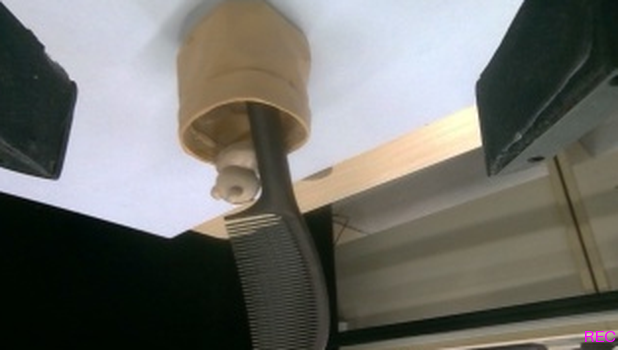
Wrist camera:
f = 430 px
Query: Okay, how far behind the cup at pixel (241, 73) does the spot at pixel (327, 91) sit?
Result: 4.3in
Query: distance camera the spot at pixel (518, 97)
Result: 2.9in
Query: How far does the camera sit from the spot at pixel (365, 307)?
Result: 63.5in
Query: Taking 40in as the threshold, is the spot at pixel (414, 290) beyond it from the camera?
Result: Yes
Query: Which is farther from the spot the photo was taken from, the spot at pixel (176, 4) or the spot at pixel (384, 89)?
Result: The spot at pixel (384, 89)
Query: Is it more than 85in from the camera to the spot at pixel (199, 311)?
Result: No
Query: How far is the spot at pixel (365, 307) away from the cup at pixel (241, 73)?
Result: 59.9in
